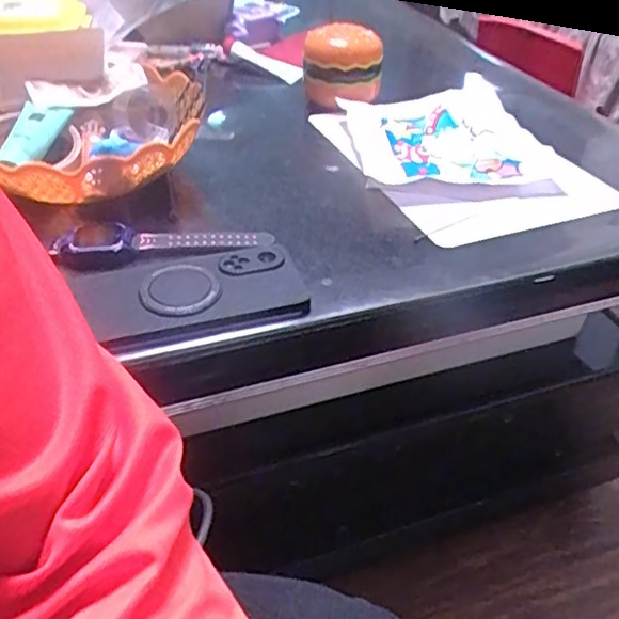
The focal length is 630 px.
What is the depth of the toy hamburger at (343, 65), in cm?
76.2
